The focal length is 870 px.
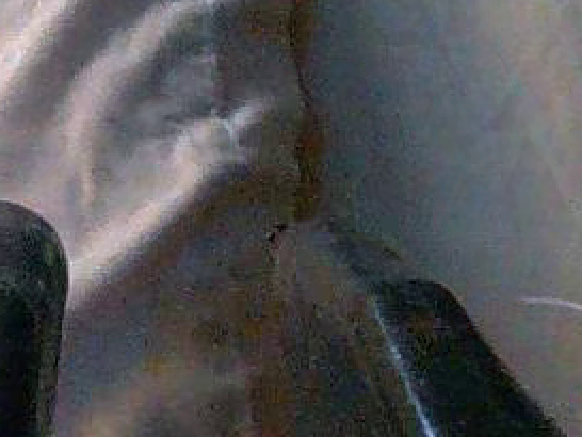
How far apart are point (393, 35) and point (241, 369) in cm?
21.9

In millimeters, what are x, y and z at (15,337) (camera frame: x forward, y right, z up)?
(66, -22, -10)

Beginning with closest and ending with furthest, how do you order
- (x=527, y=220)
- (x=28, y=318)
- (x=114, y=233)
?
(x=28, y=318), (x=114, y=233), (x=527, y=220)

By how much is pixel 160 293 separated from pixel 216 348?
0.018 m

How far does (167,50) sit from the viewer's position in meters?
0.232

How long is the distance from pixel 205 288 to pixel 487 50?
0.221 meters

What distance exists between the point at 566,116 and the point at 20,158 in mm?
235

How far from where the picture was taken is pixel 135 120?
218 mm

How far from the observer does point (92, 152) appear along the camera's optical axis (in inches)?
8.32

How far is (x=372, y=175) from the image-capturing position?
348 mm

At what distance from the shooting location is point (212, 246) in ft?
0.685

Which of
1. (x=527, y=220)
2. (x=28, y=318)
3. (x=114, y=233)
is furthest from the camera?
(x=527, y=220)

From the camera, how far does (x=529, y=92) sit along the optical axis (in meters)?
0.368

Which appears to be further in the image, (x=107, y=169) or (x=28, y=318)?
(x=107, y=169)

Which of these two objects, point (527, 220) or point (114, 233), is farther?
point (527, 220)

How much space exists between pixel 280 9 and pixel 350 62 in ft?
0.237

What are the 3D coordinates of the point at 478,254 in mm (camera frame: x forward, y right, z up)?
(337, 69, -14)

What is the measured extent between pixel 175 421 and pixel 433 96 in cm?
22.3

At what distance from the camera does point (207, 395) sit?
0.191m

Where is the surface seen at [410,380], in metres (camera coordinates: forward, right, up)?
(0.068, 0.009, -0.013)

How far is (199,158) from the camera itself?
210mm

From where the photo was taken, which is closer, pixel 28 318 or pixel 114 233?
pixel 28 318

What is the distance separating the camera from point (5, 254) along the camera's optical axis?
0.249ft
